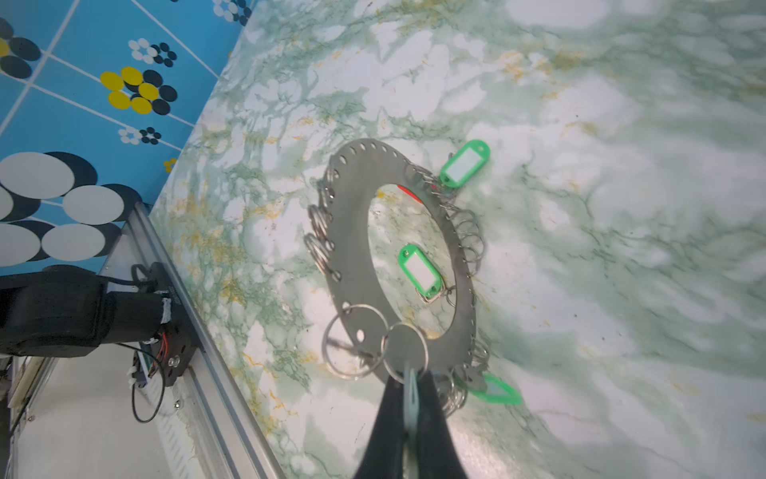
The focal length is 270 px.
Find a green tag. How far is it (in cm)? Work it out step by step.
Pixel: (472, 157)
Opposite edges: (444, 183), (485, 143)
Apparent size = √((485 − 444)² + (183 − 143)²) = 57 px
Actual size ≈ 4.6 cm
Distance = focal length × actual size ÷ apparent size = 270 × 4.6 ÷ 57 = 21.8 cm
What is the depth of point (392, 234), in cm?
25.2
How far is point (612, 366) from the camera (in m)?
0.16
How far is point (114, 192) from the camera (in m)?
0.54
